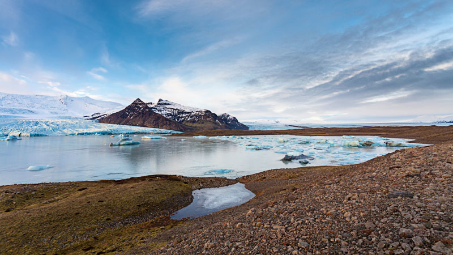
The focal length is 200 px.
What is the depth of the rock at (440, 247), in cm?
305.9
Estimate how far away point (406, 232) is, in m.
3.656
